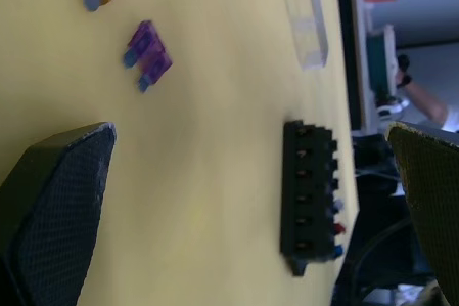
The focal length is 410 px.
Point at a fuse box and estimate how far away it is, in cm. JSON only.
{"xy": [310, 193], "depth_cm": 27.0}
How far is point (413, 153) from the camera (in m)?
0.090
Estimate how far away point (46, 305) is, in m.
0.063
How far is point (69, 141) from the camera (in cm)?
7.5
